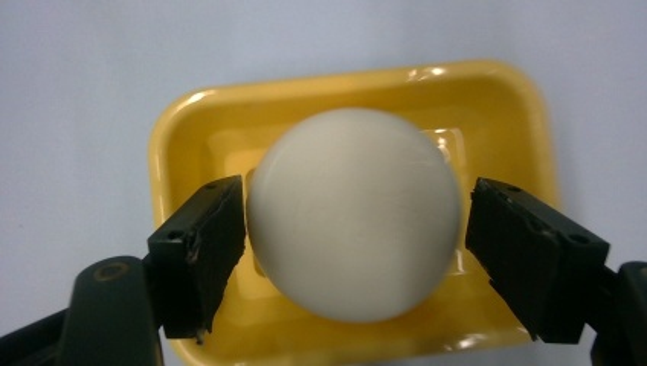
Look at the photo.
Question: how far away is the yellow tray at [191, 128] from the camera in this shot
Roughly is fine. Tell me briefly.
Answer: The depth of the yellow tray at [191, 128] is 11 centimetres.

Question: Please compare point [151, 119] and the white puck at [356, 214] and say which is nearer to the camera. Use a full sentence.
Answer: Of the white puck at [356, 214] and point [151, 119], the one nearer the lens is the white puck at [356, 214].

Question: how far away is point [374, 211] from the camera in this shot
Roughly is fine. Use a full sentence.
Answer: Seen from the camera, point [374, 211] lies at a depth of 9 centimetres.

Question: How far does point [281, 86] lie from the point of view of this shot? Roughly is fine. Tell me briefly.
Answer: Point [281, 86] has a depth from the camera of 10 centimetres.

